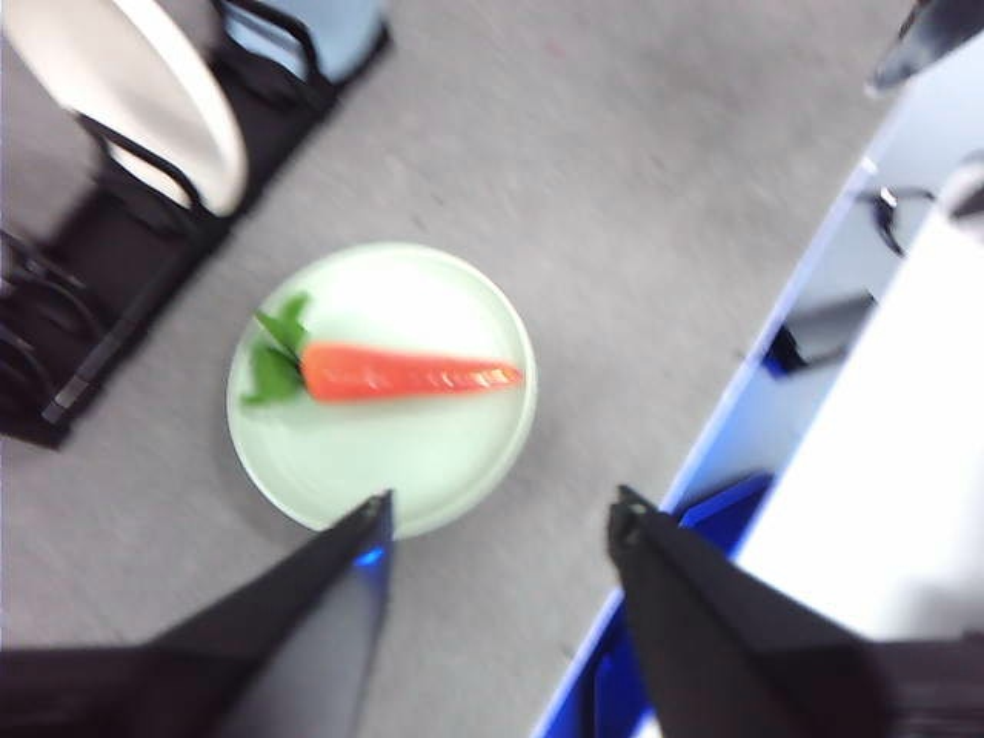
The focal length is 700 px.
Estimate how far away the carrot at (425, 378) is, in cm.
45.9
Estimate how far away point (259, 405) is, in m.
0.47
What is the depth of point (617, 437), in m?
0.46
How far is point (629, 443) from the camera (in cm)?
45.7
